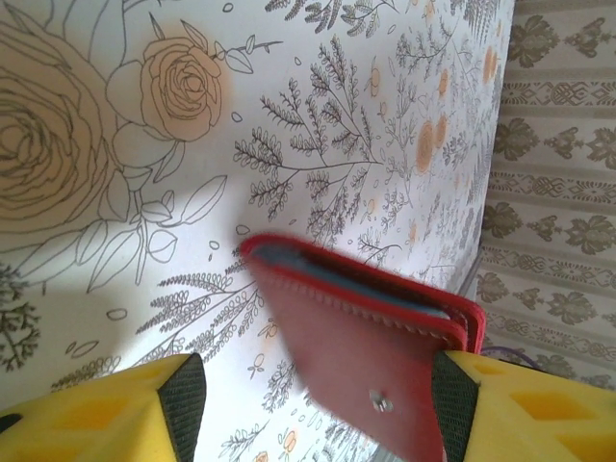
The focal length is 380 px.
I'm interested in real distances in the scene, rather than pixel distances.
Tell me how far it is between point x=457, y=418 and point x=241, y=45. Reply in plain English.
11.4 centimeters
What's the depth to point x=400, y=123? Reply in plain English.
The camera is 23.3 centimeters from point x=400, y=123.
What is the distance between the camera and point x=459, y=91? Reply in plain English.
Depth: 33.8 centimeters.
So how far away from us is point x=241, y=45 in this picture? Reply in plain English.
The camera is 11.2 centimeters from point x=241, y=45.
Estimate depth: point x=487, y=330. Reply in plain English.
Around 74.3 centimeters.
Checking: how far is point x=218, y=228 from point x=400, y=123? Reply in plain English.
They're about 15.6 centimeters apart.
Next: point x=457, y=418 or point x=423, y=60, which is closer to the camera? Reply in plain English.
It's point x=457, y=418.
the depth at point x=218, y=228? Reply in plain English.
11.9 centimeters or so.
